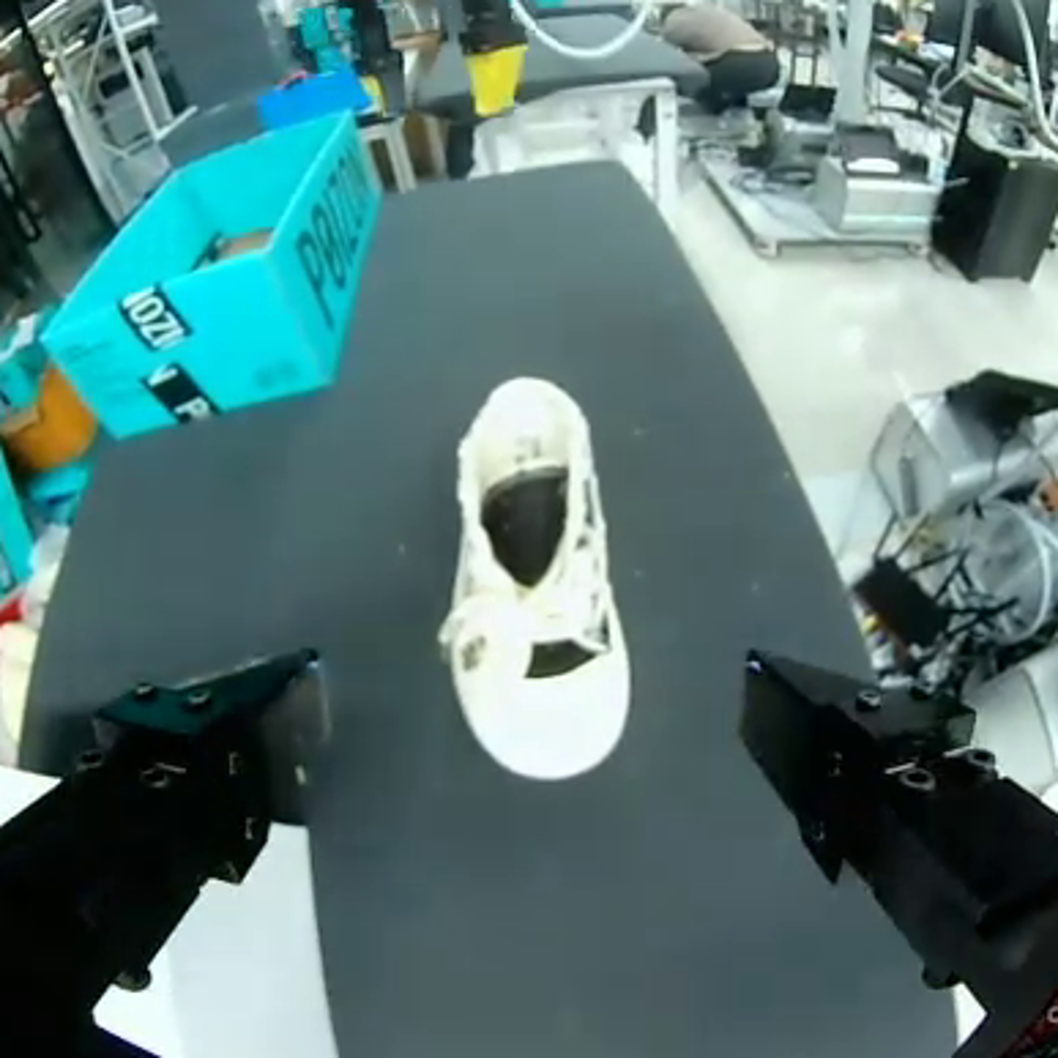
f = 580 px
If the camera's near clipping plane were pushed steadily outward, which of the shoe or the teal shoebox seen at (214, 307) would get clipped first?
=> The shoe.
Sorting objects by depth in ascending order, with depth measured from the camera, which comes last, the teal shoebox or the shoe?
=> The teal shoebox.
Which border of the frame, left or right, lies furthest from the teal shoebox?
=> Right.
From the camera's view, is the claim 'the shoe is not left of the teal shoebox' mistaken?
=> No.
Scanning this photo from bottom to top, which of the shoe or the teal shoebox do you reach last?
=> The teal shoebox.
